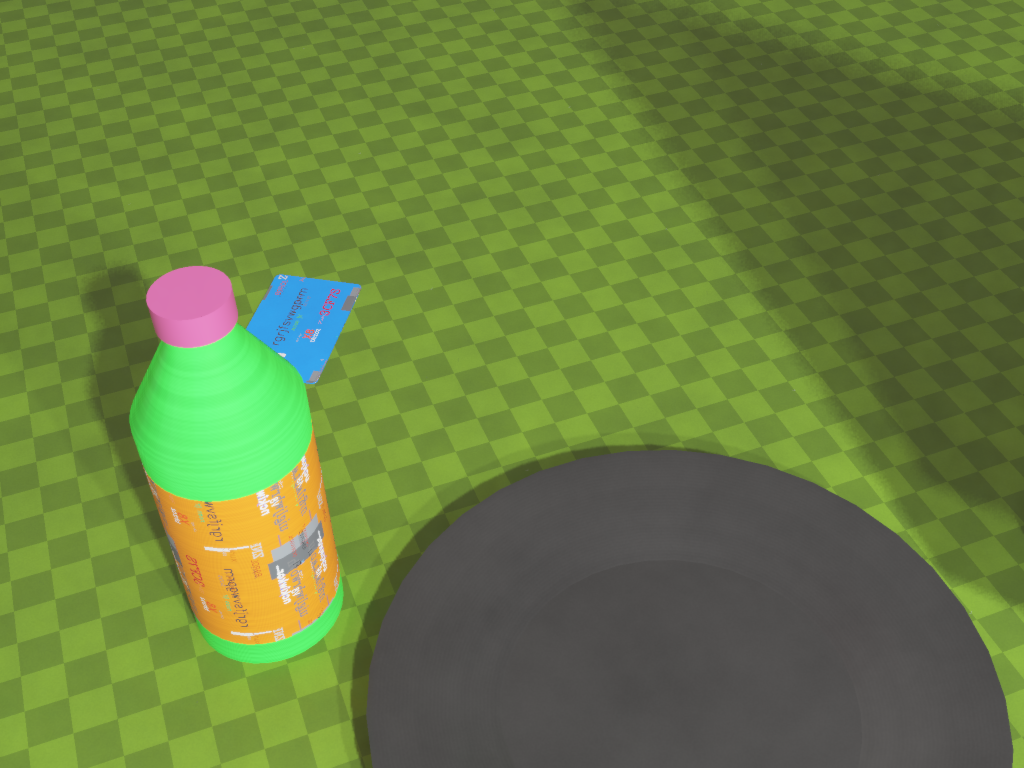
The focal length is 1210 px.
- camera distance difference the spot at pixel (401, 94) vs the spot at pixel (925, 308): 178 mm.
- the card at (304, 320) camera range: 697 mm.
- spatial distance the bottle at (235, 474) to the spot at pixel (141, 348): 263 mm.
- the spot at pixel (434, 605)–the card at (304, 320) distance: 227 mm.
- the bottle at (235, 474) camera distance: 449 mm.
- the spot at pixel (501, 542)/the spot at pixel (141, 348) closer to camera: The spot at pixel (501, 542).
